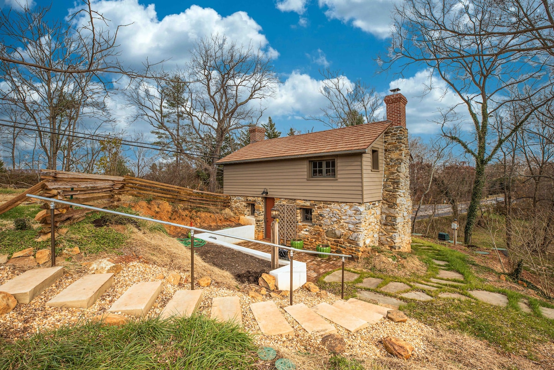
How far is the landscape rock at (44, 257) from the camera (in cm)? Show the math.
Opposite edges: (35, 256), (51, 256)
Actual span ≈ 24.7 cm
Apparent span = 51 - 35 = 16 px
Focal length ≈ 250 px
Distance from the camera = focal length × actual span / apparent span = 250 × 24.7 / 16 = 385.9 cm
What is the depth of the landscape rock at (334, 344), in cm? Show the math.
Opposite edges: (321, 343), (345, 343)
Actual span ≈ 27.1 cm
Apparent span = 345 - 321 = 24 px
Distance from the camera = focal length × actual span / apparent span = 250 × 27.1 / 24 = 282.3 cm
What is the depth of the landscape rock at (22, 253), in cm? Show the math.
Opposite edges: (11, 257), (33, 250)
Actual span ≈ 36.5 cm
Apparent span = √((33 - 11)² + (257 - 250)²) = 23 px
Distance from the camera = focal length × actual span / apparent span = 250 × 36.5 / 23 = 396.7 cm
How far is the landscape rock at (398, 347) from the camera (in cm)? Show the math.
Opposite edges: (382, 342), (411, 353)
Actual span ≈ 36.7 cm
Apparent span = √((411 - 382)² + (353 - 342)²) = 31 px
Distance from the camera = focal length × actual span / apparent span = 250 × 36.7 / 31 = 296.0 cm
